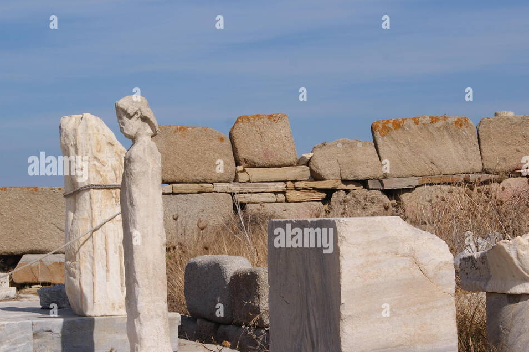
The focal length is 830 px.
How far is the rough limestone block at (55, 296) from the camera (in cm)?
771.9
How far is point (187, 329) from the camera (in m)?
8.977
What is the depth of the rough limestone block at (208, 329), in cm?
857.8
